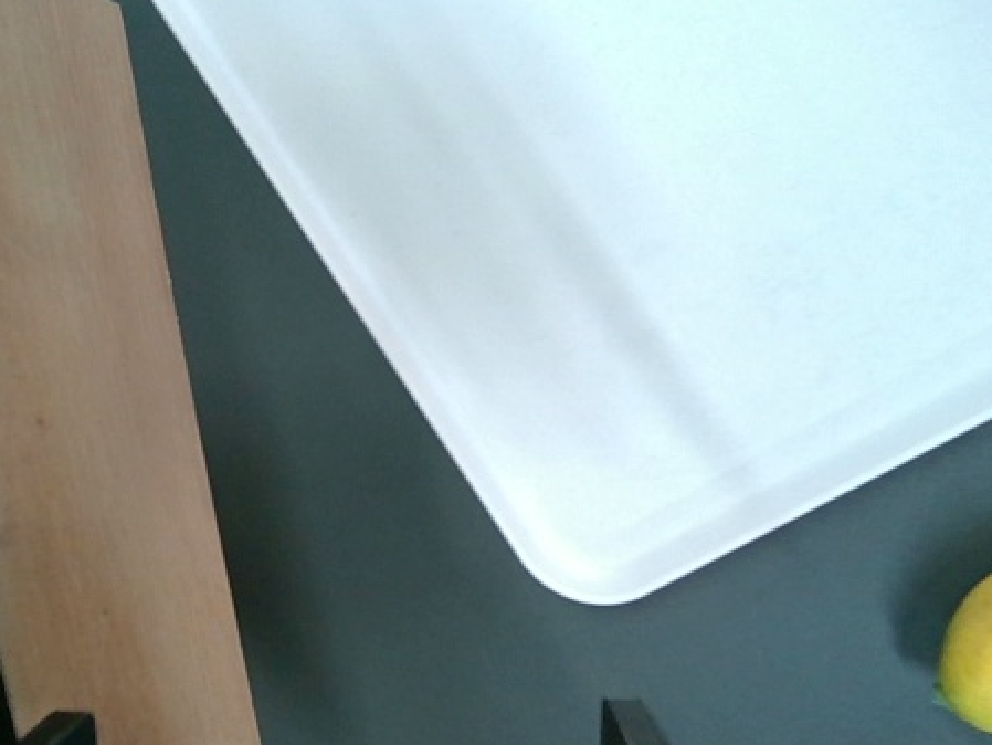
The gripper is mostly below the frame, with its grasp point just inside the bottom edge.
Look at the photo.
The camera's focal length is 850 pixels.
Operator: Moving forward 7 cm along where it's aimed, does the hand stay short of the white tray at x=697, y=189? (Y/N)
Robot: Y
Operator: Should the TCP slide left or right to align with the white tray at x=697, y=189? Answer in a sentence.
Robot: To reach the white tray at x=697, y=189, the hand has to go right.
